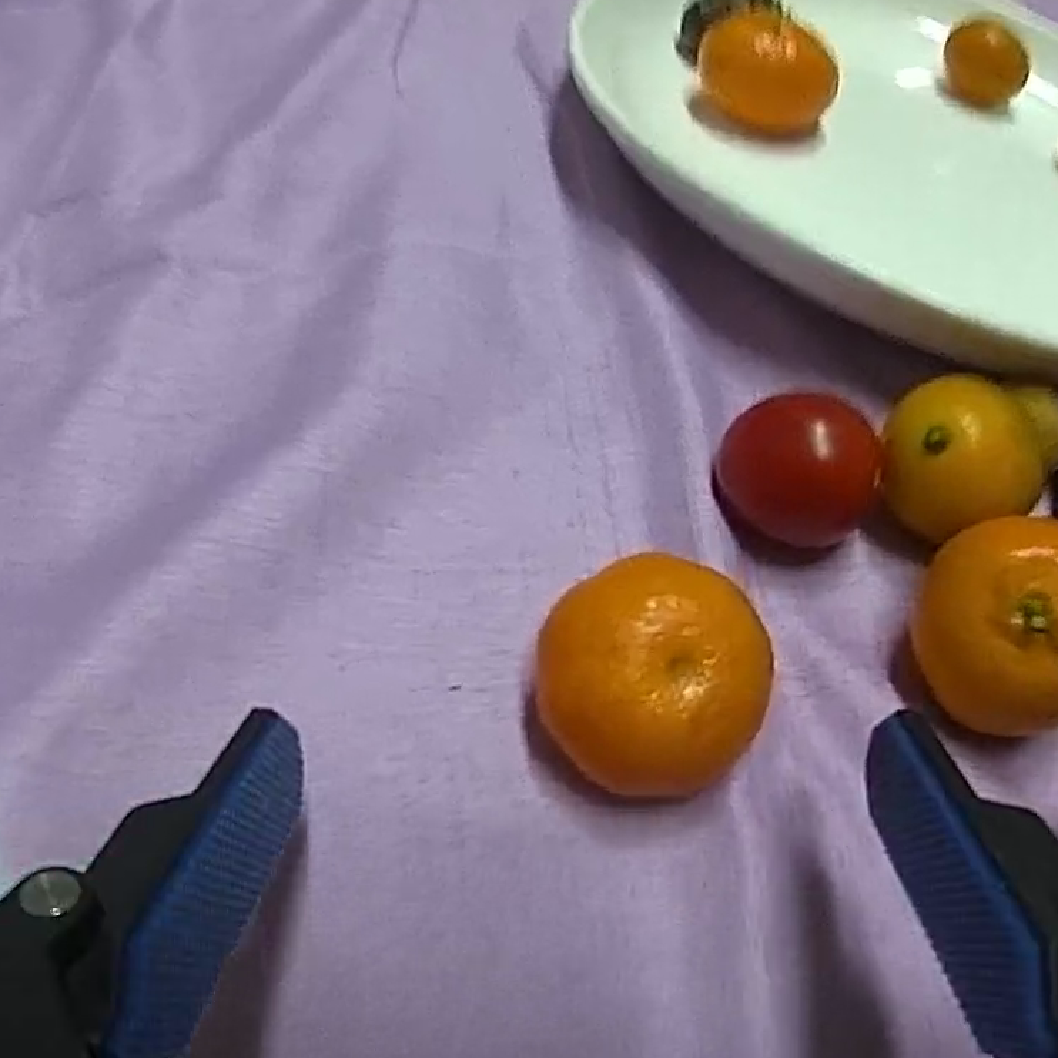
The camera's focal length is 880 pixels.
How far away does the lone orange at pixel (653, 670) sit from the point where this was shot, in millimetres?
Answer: Around 126 mm
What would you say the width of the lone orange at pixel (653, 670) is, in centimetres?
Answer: Around 3.7 cm
